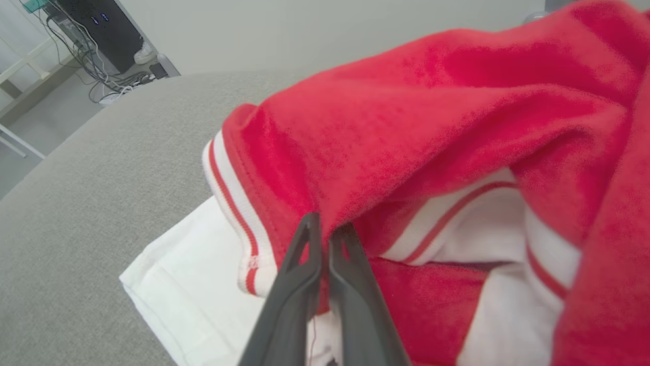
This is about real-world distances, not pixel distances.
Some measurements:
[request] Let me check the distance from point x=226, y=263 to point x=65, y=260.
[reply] Straight line: 146 mm.
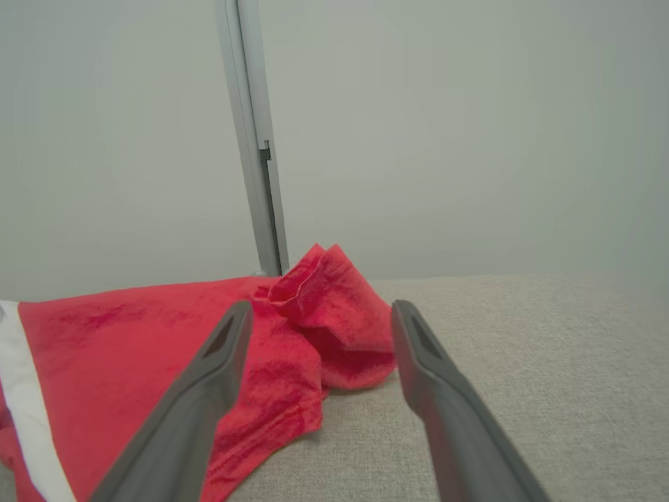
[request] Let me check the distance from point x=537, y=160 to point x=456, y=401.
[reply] Straight line: 692 mm.
